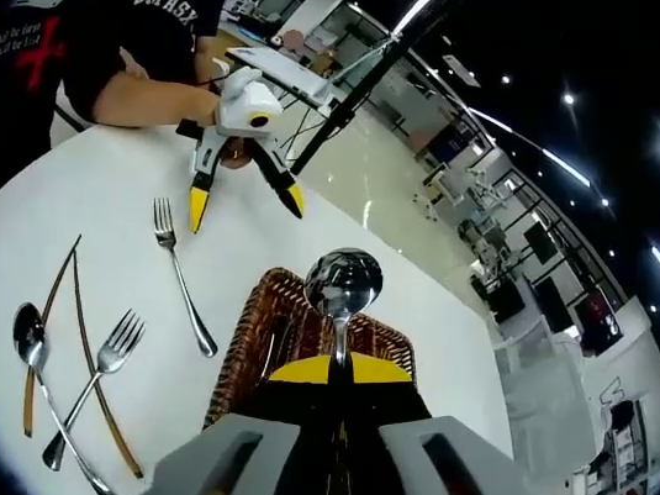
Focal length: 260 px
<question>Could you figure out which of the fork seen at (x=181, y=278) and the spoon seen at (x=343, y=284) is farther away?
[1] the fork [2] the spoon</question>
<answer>1</answer>
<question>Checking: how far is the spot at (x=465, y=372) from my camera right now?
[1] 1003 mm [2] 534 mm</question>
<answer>2</answer>
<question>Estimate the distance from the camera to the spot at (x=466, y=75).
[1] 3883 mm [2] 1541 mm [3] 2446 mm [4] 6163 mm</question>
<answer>1</answer>
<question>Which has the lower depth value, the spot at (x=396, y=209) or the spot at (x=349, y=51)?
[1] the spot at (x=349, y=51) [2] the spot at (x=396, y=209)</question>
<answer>2</answer>
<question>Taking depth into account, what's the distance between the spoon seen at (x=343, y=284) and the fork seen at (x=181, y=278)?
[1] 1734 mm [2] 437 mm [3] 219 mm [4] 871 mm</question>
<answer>3</answer>
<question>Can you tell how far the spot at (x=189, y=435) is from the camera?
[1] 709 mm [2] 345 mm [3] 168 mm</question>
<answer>3</answer>
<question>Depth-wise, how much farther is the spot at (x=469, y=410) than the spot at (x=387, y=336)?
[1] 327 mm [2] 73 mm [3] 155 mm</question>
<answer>2</answer>
